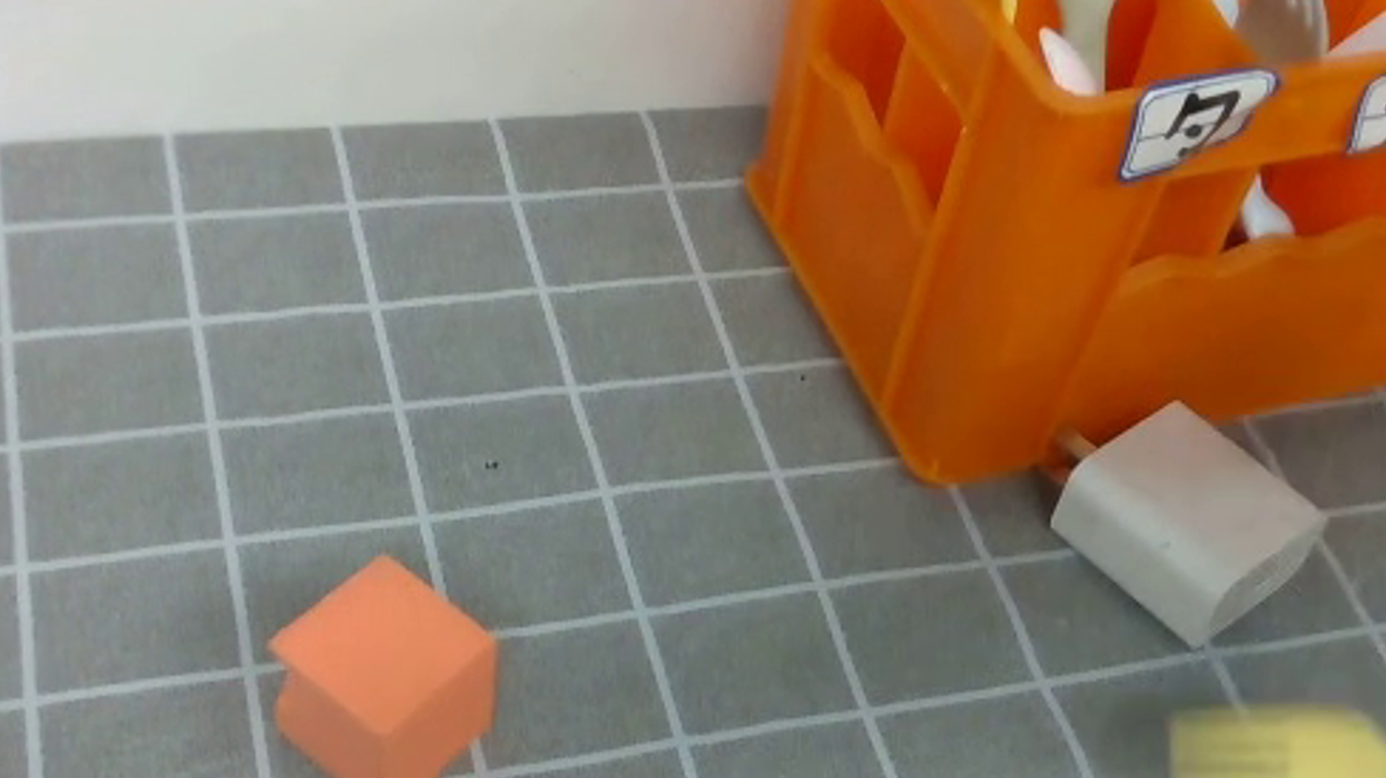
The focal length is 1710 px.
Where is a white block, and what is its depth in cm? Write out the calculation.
Position in the image: (1168, 509)
Edges: (1102, 448), (1270, 592)
Apparent size = √((1270 - 1102)² + (592 - 448)²) = 221 px
Actual size ≈ 6.1 cm
Distance = focal length × actual size / apparent size = 1710 × 6.1 / 221 = 47.2 cm
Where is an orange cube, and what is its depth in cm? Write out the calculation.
Position in the image: (390, 668)
Edges: (308, 756), (455, 609)
Apparent size = √((455 - 308)² + (756 - 609)²) = 208 px
Actual size ≈ 5.0 cm
Distance = focal length × actual size / apparent size = 1710 × 5.0 / 208 = 41.1 cm
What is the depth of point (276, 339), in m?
0.486
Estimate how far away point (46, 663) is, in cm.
41.3
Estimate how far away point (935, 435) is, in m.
0.474
